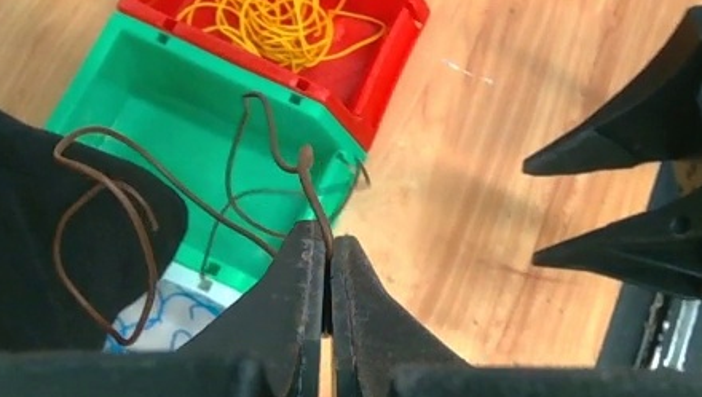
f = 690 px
[request] What's the distance from my viewpoint to the surface at (323, 284)? Answer in a sentence.
[reply] The depth is 0.110 m.
[request] What's the distance from my viewpoint to the surface at (249, 192)? Tell me briefly.
[reply] Maybe 0.474 m.
[request] Out of the surface at (623, 259) and the surface at (86, 88), which is closer in? Answer in a sentence.
[reply] That's the surface at (623, 259).
[request] Depth estimate for the surface at (303, 212), please. Answer in a sentence.
[reply] The camera is 0.469 m from the surface at (303, 212).
[request] Can you tell how far the surface at (642, 284) is from the camera? Answer in a sentence.
[reply] It's 0.343 m away.
[request] distance between the surface at (623, 259) and the surface at (642, 284)? Tell me briefly.
[reply] Somewhere around 0.019 m.
[request] How far back from the lens is the surface at (284, 113)? Tell me briefly.
[reply] Approximately 0.426 m.
